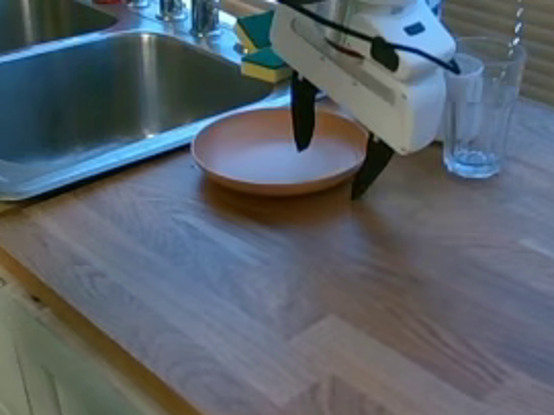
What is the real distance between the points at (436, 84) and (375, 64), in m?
0.055
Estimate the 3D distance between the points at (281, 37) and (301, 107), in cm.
7.2
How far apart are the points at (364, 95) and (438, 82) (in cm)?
7.2
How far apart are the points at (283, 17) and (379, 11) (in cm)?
14.0
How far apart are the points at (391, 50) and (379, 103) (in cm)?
6.8
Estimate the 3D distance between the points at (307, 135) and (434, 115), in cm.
18.1
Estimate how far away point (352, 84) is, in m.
0.725
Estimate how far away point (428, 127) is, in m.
0.695
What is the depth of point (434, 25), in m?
0.677
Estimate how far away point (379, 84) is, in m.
0.702
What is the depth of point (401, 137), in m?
0.703
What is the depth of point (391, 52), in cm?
65.1
